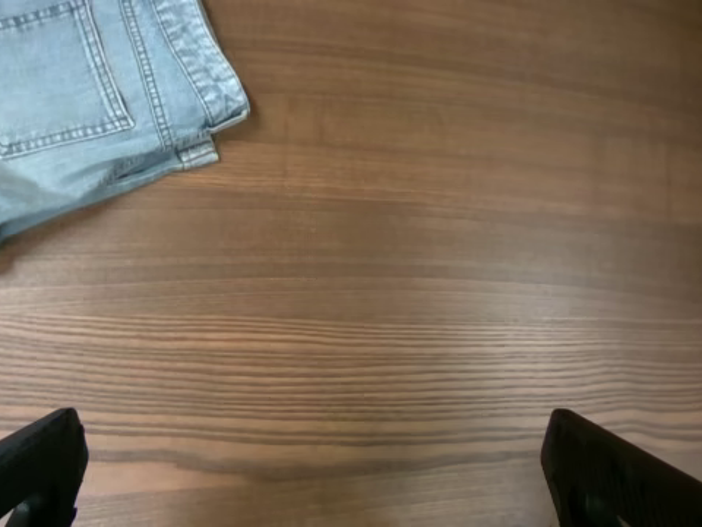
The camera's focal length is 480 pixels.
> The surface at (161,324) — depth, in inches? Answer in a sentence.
The surface at (161,324) has a depth from the camera of 16.2 inches.
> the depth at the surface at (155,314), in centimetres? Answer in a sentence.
Measured from the camera, the surface at (155,314) is 41.0 centimetres away.
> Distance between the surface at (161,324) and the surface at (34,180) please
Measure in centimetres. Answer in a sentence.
The real-world distance between the surface at (161,324) and the surface at (34,180) is approximately 15.5 centimetres.
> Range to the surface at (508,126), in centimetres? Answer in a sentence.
The surface at (508,126) sits 54.5 centimetres from the camera.
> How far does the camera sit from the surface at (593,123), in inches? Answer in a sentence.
The camera is separated from the surface at (593,123) by 22.9 inches.
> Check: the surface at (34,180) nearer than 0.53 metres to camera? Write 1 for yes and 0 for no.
1
